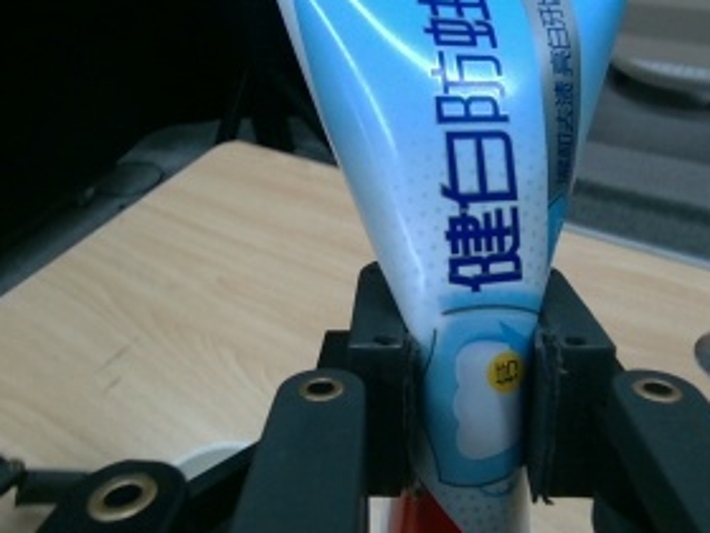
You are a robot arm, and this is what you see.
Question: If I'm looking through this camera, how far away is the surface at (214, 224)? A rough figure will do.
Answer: 54 cm

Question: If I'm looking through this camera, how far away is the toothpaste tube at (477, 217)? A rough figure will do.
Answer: 8 cm

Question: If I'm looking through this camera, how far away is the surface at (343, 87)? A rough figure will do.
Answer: 8 cm

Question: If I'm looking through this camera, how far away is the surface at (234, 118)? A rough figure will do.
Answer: 160 cm

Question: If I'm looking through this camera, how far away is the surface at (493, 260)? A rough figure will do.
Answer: 8 cm

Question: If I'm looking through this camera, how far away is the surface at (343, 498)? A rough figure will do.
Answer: 5 cm

